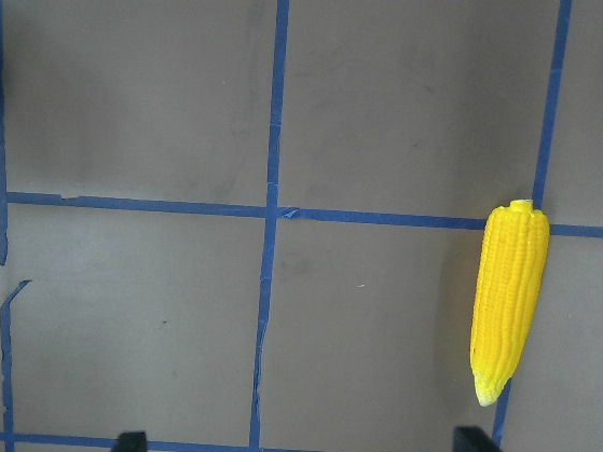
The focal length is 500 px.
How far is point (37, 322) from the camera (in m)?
0.474
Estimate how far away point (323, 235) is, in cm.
45.5
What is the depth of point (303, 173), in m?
0.444
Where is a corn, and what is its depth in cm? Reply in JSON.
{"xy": [518, 229], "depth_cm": 40.9}
